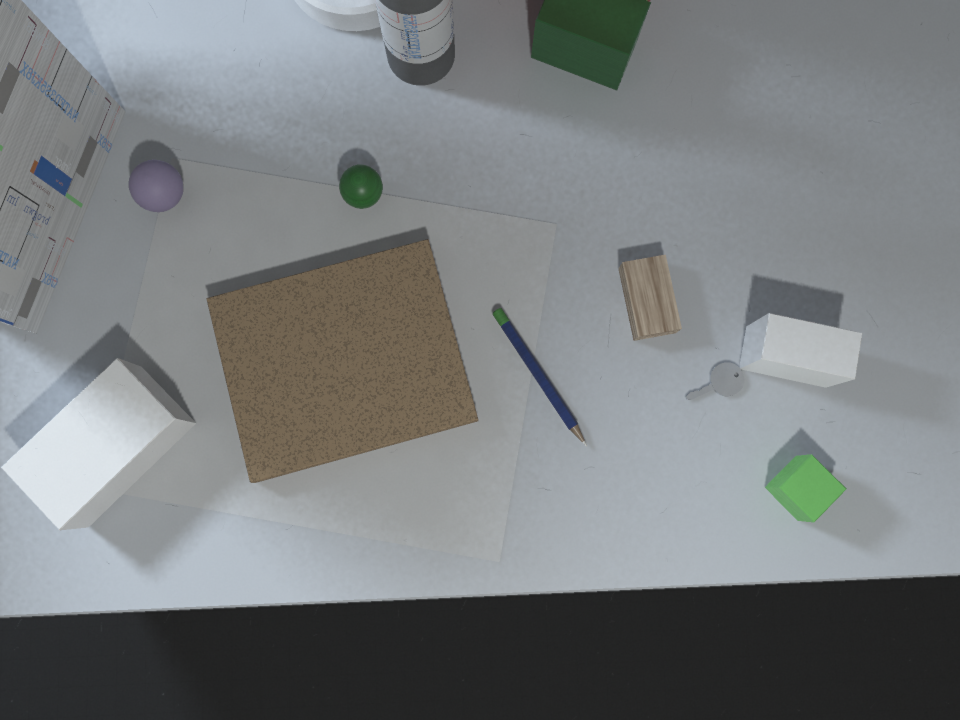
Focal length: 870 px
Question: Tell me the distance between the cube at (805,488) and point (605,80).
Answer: 37.7 cm or so.

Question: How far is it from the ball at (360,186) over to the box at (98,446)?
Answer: The distance is about 28.6 cm.

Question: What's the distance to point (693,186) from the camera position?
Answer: Somewhere near 74.7 cm.

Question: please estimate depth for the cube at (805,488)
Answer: The depth is 67.4 cm.

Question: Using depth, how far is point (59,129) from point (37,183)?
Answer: Estimated: 4.5 cm.

